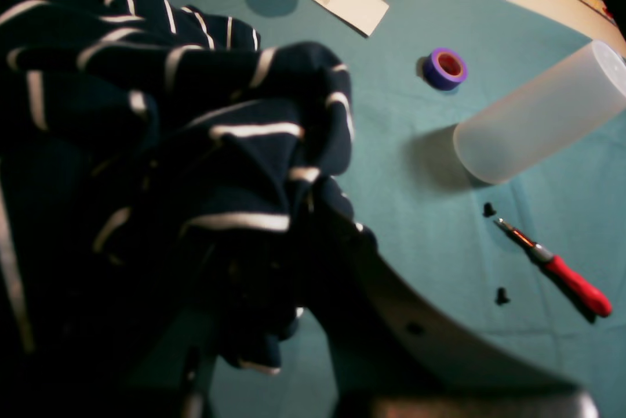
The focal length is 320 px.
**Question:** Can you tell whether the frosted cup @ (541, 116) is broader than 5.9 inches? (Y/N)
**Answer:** N

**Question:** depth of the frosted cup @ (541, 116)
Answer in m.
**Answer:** approximately 0.277 metres

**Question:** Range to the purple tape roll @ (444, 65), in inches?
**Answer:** approximately 15.1 inches

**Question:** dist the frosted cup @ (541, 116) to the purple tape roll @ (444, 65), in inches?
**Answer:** approximately 5.7 inches

